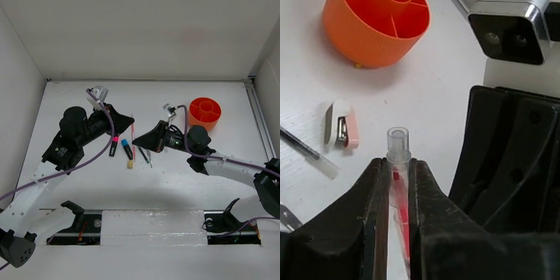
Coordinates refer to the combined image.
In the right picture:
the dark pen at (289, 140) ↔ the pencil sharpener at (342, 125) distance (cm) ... 6.9
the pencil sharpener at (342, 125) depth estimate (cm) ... 49.5
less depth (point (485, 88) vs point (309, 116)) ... point (485, 88)
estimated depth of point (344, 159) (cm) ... 50.1
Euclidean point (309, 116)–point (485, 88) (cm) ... 33.1
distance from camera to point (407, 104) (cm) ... 59.9
